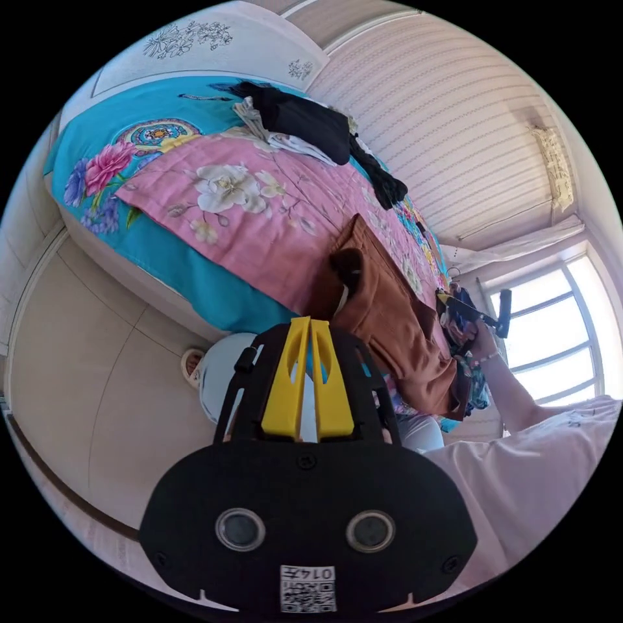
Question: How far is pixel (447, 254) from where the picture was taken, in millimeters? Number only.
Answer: 1655

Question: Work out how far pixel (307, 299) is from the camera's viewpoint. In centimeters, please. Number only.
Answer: 27.2

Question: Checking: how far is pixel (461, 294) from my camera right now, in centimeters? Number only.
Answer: 74.8

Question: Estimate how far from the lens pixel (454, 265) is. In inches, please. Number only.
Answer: 67.6

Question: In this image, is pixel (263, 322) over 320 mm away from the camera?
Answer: No

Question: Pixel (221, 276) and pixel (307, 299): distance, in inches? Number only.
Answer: 4.9

